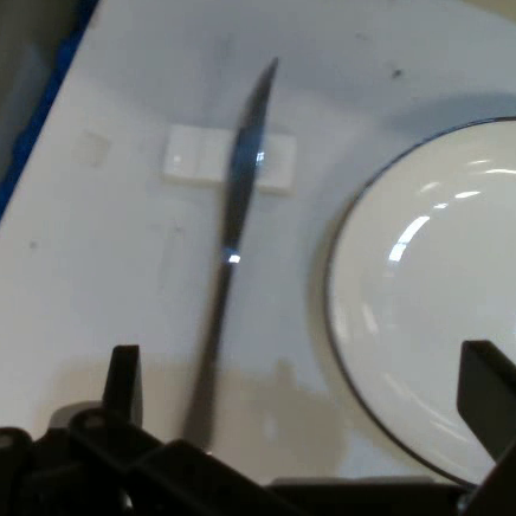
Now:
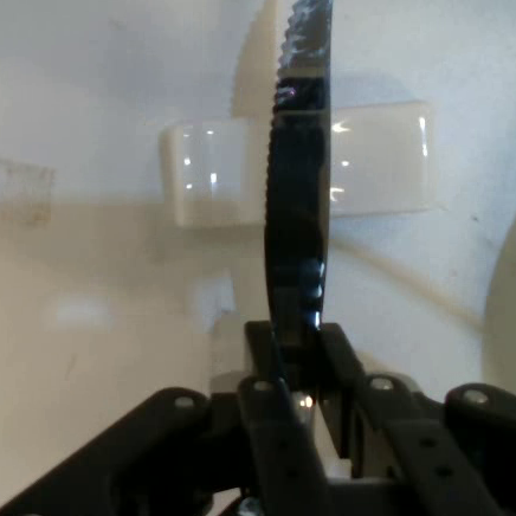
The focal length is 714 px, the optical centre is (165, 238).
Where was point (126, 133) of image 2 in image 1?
[150, 130]
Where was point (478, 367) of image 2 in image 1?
[301, 284]
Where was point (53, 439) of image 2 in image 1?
[74, 279]
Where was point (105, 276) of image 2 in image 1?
[122, 199]
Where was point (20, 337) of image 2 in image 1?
[72, 222]
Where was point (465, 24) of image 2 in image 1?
[328, 108]
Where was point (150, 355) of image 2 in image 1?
[134, 245]
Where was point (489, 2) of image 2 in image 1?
[341, 99]
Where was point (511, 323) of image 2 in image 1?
[323, 264]
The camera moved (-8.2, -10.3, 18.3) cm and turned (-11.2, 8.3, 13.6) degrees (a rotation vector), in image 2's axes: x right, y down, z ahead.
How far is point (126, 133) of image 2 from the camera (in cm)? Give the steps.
Same point in image 1: (150, 130)
Lens distortion: small
Corrected for the turn = (150, 130) rotated by (11.2, -8.3, -13.6) degrees = (-1, -1)
Disparity in y = -1 - 133 = -134 px
Pixels from centre = -1 - 238 = -239 px
Depth = (focal length * move down - pixels from centre * move ahead) / disparity = (714 * (-10.3) - (-239) * 18.3) / (-134) = (-7354.2 - (-4373.7)) / (-134) = -2980.5 / (-134) = 22.2 cm
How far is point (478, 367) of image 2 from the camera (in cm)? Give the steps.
Same point in image 1: (301, 284)
Lens distortion: small
Corrected for the turn = (301, 284) rotated by (11.2, -8.3, -13.6) degrees = (188, 124)
Disparity in x = 188 - 478 = -290 px
Pixels from centre = 188 - 165 = 23 px
Depth = (focal length * move right - pixels from centre * move ahead) / disparity = (714 * (-8.2) - 23 * 18.3) / (-290) = (-5854.8 - 420.9) / (-290) = -6275.7 / (-290) = 21.6 cm
